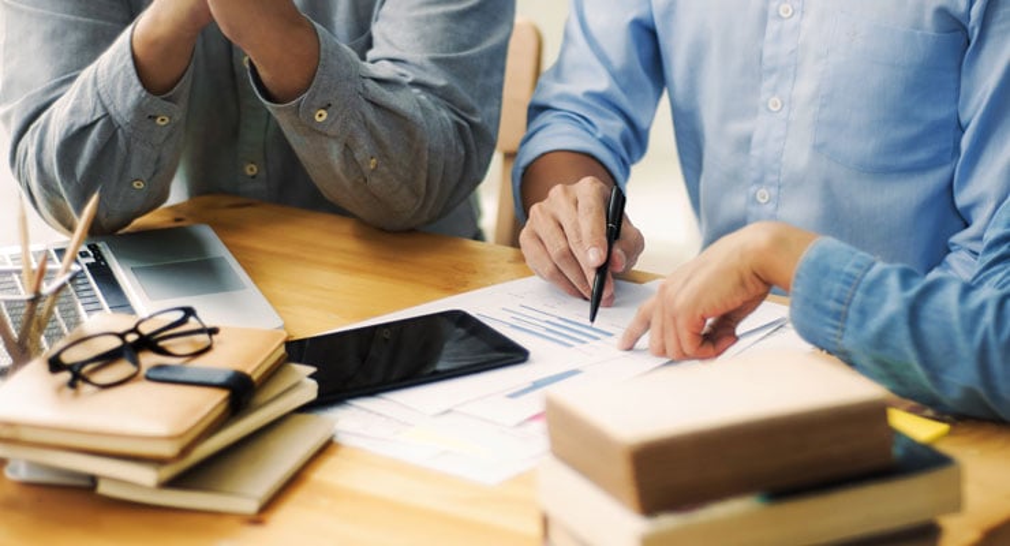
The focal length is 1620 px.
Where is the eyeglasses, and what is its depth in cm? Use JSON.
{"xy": [127, 346], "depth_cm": 108.1}
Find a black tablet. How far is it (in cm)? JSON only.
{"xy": [401, 354], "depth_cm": 125.5}
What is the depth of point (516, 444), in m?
1.121
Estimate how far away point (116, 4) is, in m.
1.682
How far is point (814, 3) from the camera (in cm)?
157.5
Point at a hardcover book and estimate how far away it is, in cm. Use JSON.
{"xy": [721, 427], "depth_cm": 89.0}
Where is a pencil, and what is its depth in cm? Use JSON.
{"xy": [63, 270], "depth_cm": 109.8}
